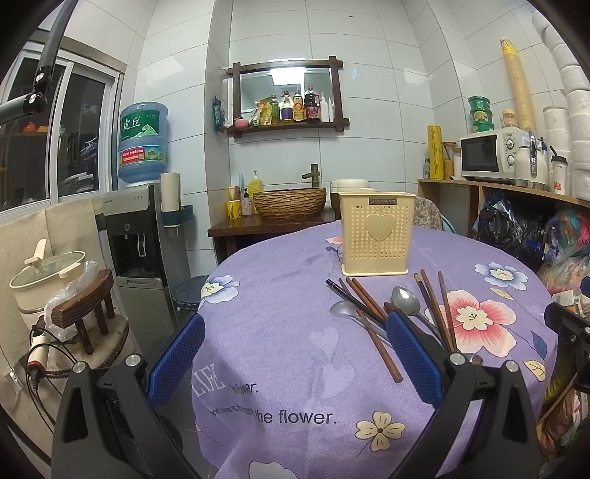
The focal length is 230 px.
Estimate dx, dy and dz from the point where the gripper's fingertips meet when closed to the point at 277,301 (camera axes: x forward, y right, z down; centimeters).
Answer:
(21.8, -2.9, 5.1)

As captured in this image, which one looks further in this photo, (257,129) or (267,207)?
(257,129)

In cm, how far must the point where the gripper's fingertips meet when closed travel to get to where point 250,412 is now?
13.0

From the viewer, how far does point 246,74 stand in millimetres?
1211

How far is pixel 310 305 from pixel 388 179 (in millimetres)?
1345

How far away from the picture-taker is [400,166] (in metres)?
1.373

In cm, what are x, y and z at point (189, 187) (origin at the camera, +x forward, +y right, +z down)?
(103.2, -53.7, -30.3)

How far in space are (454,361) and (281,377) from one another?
181mm

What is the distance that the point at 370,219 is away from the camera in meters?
0.384

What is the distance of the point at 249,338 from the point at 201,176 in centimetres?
97.9

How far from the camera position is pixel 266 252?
0.595 metres

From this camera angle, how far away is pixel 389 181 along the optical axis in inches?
55.31

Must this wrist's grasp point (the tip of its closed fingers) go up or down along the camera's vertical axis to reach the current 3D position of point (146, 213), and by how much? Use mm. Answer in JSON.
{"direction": "up", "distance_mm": 178}

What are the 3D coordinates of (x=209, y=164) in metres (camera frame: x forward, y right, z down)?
(1.062, -0.447, -0.434)

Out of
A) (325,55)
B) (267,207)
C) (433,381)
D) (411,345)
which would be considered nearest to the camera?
(433,381)

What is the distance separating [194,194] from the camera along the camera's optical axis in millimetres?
1043

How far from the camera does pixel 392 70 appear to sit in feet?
3.807

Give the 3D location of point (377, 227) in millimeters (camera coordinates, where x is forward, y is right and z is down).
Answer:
(386, 147, -37)

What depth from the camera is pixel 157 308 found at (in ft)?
2.934

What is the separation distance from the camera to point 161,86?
2.819 feet

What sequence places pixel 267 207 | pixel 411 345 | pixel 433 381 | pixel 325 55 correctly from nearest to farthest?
pixel 433 381
pixel 411 345
pixel 267 207
pixel 325 55

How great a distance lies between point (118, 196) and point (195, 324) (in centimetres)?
102.0

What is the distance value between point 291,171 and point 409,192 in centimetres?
83.7

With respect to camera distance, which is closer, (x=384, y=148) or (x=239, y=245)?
(x=239, y=245)

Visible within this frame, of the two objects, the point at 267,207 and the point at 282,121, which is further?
the point at 282,121

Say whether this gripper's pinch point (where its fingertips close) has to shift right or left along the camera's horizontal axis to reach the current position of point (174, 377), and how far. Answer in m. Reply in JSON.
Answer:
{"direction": "left", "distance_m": 0.047}

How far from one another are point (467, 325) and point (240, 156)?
1469mm
